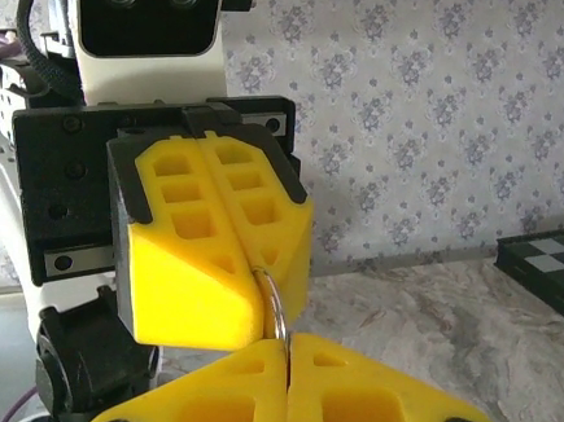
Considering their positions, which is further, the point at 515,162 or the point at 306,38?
the point at 515,162

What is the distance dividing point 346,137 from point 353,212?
0.400 feet

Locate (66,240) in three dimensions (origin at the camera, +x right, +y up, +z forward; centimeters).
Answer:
(-7.3, -1.0, 17.2)

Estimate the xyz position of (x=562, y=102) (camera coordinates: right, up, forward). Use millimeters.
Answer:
(439, 170, 777)

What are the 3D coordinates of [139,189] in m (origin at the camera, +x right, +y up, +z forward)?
(-0.037, 0.006, 0.132)

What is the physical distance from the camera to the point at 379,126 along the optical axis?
2.433 ft

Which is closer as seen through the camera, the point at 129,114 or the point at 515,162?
the point at 129,114

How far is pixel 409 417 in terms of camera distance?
0.067 metres

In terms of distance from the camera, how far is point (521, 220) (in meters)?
0.850

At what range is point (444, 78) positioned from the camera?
72.9 centimetres

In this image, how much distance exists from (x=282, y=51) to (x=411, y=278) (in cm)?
37.3

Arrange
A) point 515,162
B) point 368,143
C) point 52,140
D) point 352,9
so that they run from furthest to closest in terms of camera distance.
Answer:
point 515,162 > point 368,143 > point 352,9 > point 52,140

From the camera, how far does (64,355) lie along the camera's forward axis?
1.280 ft

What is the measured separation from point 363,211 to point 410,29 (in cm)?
28.0

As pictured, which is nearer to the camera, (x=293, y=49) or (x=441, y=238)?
(x=293, y=49)

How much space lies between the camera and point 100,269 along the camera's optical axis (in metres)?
0.185

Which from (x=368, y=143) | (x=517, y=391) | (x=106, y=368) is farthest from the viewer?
(x=368, y=143)

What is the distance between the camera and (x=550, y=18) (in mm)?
721

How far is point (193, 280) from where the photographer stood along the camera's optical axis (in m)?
0.117

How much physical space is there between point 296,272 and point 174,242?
31 millimetres

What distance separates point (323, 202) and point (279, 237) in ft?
2.130

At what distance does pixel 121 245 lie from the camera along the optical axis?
0.456 feet

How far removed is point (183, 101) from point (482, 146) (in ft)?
2.278
